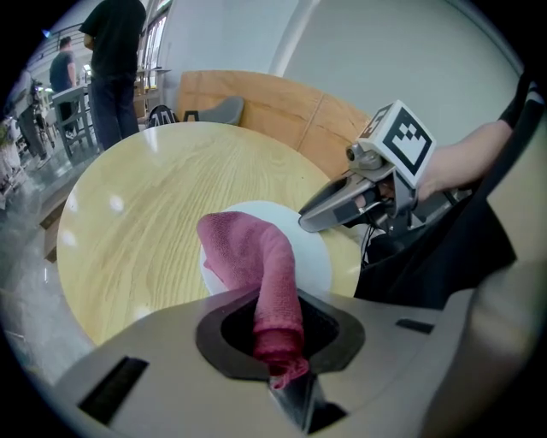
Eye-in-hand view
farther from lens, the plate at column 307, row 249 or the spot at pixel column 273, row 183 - The spot at pixel column 273, row 183
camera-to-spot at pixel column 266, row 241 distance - 12.1 cm
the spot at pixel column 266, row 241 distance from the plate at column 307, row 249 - 7.2 cm
